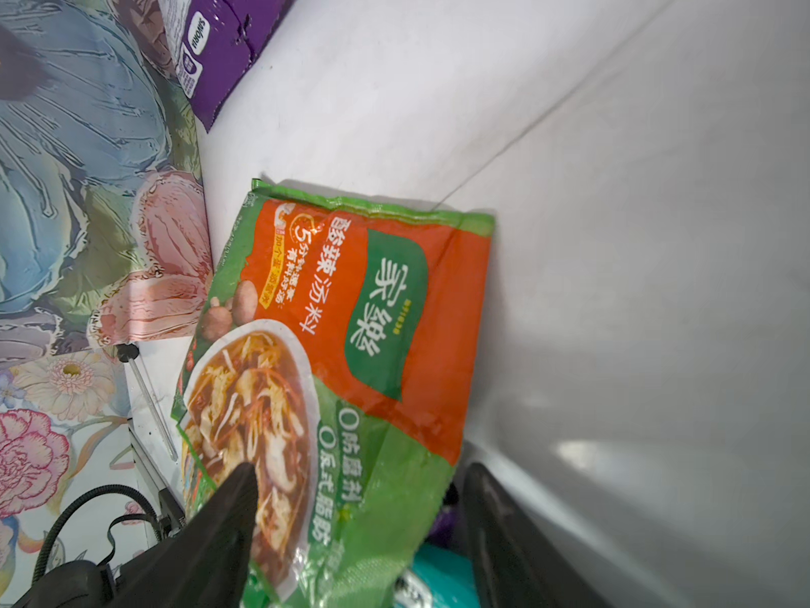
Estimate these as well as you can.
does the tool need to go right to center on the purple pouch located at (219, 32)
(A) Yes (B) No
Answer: (B)
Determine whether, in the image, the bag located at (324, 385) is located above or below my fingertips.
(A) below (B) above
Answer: (B)
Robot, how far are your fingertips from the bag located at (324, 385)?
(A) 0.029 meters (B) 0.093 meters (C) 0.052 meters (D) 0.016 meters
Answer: (A)
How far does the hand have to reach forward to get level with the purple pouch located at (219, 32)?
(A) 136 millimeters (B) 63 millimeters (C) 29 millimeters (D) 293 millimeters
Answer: (A)
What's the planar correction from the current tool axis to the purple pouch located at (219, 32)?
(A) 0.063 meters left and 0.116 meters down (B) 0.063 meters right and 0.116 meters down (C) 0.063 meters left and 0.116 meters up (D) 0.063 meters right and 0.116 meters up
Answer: (C)
